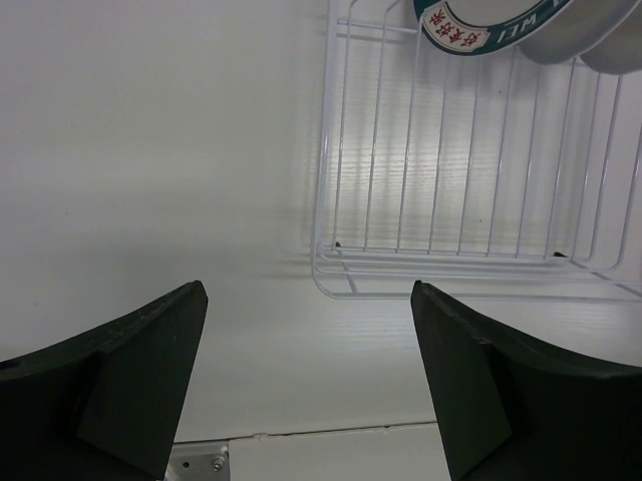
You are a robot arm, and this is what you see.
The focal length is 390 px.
the dish rack seen at (x=477, y=175) L/R: Right.
L/R offset to the white plate seen at (x=587, y=20): Right 18.8 centimeters.
gap fingertips the pale plate seen at (x=464, y=27): 26.6 centimeters.
gripper advance to level with the white plate seen at (x=587, y=20): 20.4 centimeters.
